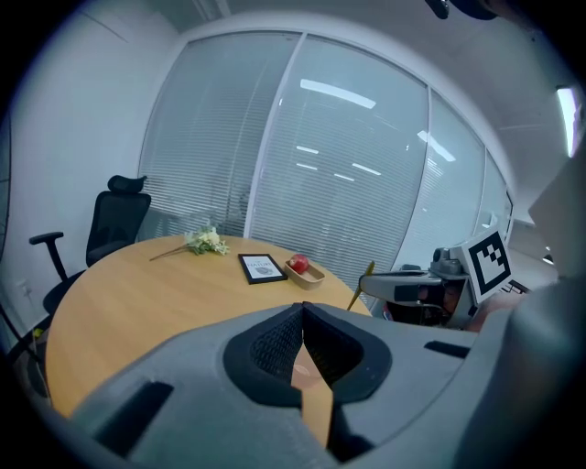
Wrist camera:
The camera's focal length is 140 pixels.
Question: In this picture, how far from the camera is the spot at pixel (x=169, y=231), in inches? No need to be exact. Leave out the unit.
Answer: 33

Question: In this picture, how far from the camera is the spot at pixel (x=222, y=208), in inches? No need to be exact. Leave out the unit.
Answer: 31

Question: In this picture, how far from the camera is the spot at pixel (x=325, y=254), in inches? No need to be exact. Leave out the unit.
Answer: 34

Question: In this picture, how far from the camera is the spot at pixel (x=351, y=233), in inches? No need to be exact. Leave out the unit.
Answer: 33

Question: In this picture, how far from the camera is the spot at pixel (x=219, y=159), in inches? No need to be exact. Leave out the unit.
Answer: 28

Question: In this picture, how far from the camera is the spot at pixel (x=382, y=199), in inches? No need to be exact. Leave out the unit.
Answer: 31

